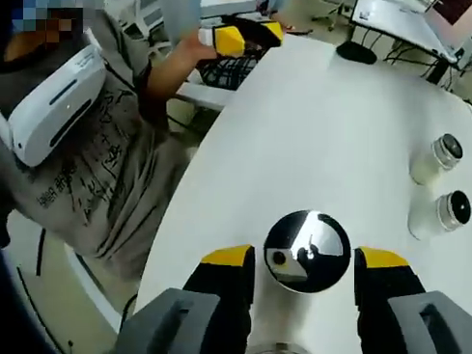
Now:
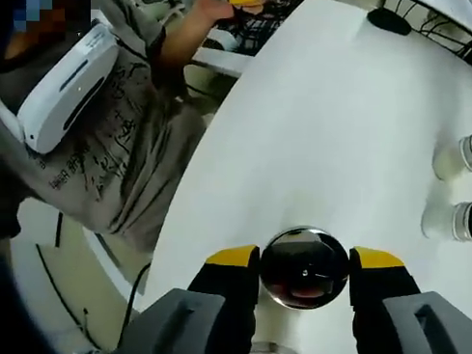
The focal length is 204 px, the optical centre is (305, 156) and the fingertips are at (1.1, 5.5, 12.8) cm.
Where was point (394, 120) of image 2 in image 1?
[369, 137]
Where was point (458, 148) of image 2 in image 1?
[431, 152]
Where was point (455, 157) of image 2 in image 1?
[430, 162]
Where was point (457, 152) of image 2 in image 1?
[431, 157]
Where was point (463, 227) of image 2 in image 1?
[449, 214]
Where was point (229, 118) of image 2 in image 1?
[216, 142]
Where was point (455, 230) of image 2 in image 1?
[441, 220]
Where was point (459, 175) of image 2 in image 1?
[437, 176]
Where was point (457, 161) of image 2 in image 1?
[432, 165]
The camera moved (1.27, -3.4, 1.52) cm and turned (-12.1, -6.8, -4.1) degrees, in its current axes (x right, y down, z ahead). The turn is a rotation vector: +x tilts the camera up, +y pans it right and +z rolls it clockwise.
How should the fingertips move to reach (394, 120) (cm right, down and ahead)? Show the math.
In image 1: (369, 137)
Lens distortion: too large to triangulate
Estimated depth ≈ 28.5 cm
Right of the camera ≈ 13.4 cm
Down from the camera ≈ -5.5 cm
From the fingertips = (right, down, depth) - fingertips = (13.4, -5.5, 28.5) - (1.1, 5.5, 12.8) = (12.3, -11.0, 15.7) cm
Between the fingers? no
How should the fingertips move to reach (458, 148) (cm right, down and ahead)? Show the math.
In image 1: (431, 152)
Lens distortion: noticeable, but triangulation still works here
With the camera's turn undone = (431, 152) rotated by (12.1, 6.8, 4.1) degrees = (472, 117)
Shift in y = 117 - 148 = -31 px
Pixels from centre = 117 - 156 = -39 px
Depth = (focal length * move down - pixels from centre * move ahead) / shift = (204 * (-3.4) - (-39) * 1.52) / (-31) = (-693.6 - (-59.28)) / (-31) = -634.32 / (-31) = 20.5 cm
Right of the camera ≈ 19.3 cm
Down from the camera ≈ -1.0 cm
From the fingertips = (right, down, depth) - fingertips = (19.3, -1.0, 20.5) - (1.1, 5.5, 12.8) = (18.2, -6.5, 7.7) cm
Between the fingers? no
